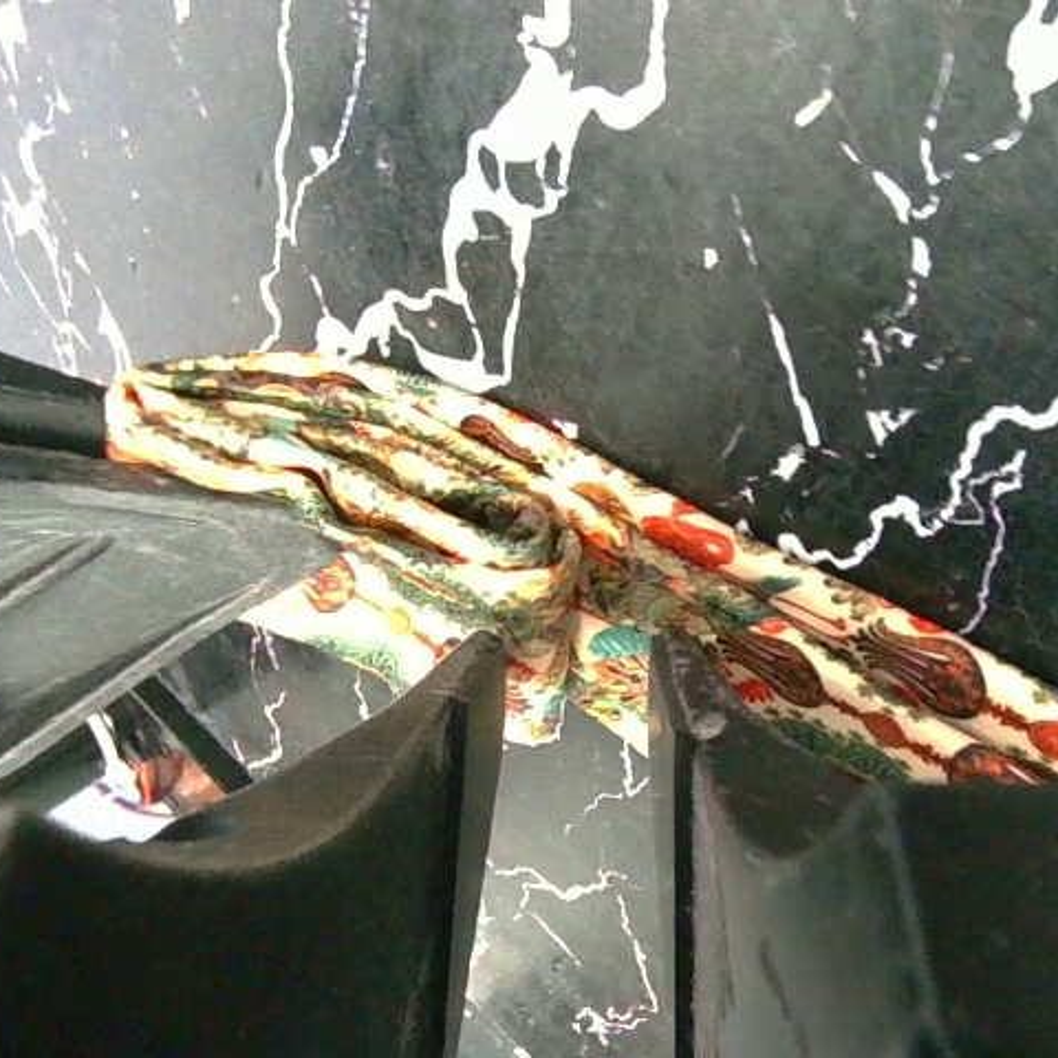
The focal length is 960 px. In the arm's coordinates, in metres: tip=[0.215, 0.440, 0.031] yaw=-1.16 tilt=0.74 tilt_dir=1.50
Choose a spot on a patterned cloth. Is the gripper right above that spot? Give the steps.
Patterned cloth: pixel (499, 534)
Spot straight below the gripper: (570, 651)
Error right in the image ≈ -0.012 m
Error up in the image ≈ 0.018 m
Image right, in the arm's axes = (cos(yaw), sin(yaw)) = (cos(-1.16), sin(-1.16)) = (0.399, -0.917)
Image up, in the arm's axes = (-sin(yaw), cos(yaw)) = (0.917, 0.399)
Move = error right · image right + error up · image up = -0.012 · (0.399, -0.917) + 0.018 · (0.917, 0.399) = (0.012, 0.018) m
Target = tip + move = (0.215, 0.440) + (0.012, 0.018) = (0.227, 0.458) m
Length of the move = √(0.012² + 0.018²) = 0.022 m
Lined up (within 0.02 m)? 0.022 ≥ 0.02, so no
